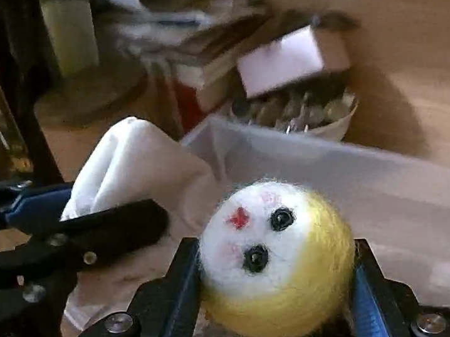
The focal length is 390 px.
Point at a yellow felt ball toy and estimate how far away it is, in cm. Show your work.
Location: (276, 248)
Edge pixels: (200, 260), (353, 260)
Size in the image = 353 - 200 = 153 px
True size ≈ 4.4 cm
Distance = focal length · true size / size in the image = 390 · 4.4 / 153 = 11.2 cm
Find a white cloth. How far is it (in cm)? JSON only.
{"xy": [133, 163], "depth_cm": 14.3}
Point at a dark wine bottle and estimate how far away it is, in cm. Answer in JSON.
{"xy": [5, 31], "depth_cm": 22.4}
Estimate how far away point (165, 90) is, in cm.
30.7
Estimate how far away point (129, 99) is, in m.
0.238
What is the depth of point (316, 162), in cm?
24.2
